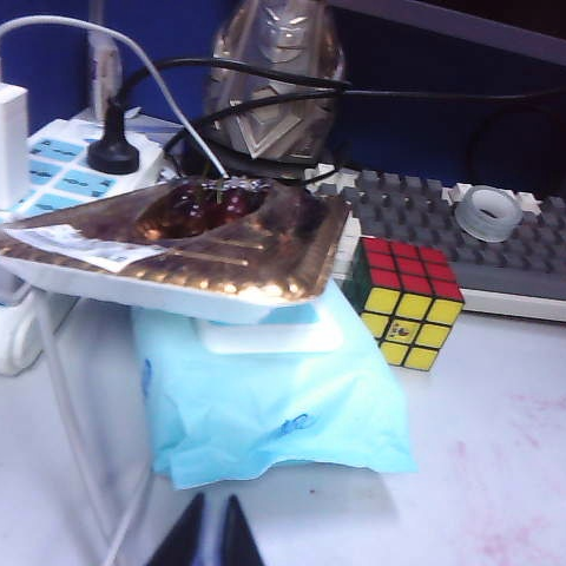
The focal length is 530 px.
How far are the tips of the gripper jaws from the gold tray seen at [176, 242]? 0.156 m
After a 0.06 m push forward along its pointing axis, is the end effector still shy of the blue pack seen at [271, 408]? Yes
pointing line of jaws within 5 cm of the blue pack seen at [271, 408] No
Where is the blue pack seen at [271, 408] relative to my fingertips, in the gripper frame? Right 0.010 m, down 0.078 m and forward 0.109 m
